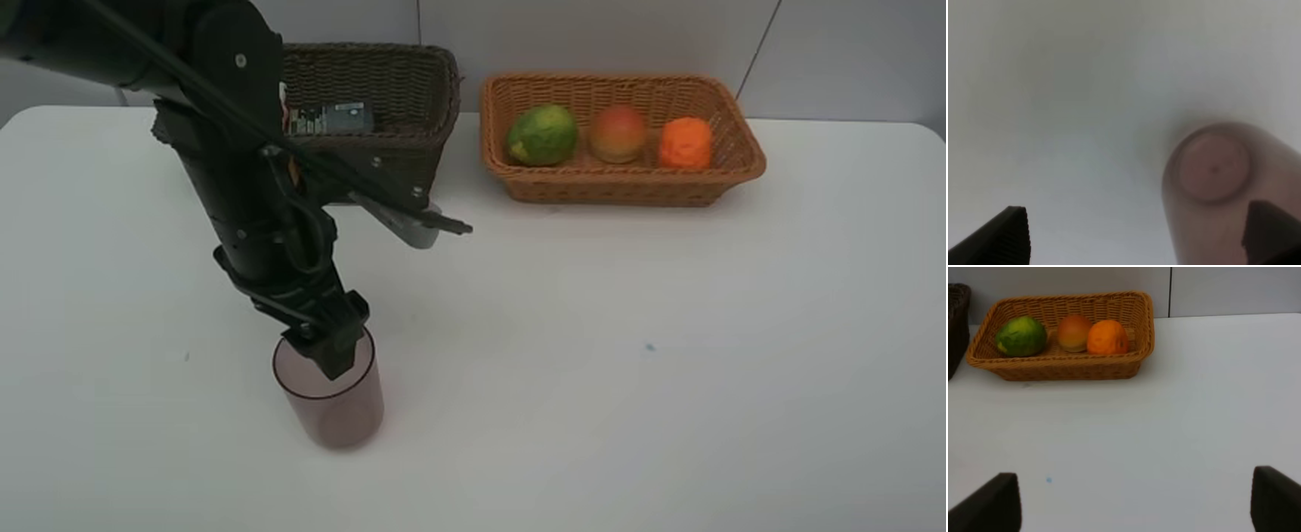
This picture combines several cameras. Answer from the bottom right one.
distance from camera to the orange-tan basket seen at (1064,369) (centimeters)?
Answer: I'd estimate 54.2 cm.
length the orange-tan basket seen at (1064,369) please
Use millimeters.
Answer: It comes to about 300 mm.
